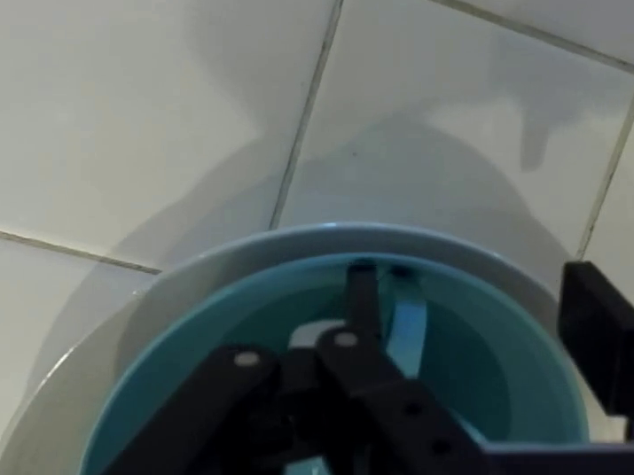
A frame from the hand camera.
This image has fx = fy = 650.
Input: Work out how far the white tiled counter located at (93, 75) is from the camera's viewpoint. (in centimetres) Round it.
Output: Approx. 20 centimeters.
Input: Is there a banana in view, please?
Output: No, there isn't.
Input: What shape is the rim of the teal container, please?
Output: The rim of the teal container is round.
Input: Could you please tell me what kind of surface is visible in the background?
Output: Pale square tiles
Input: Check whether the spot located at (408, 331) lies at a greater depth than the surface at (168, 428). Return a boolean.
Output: True
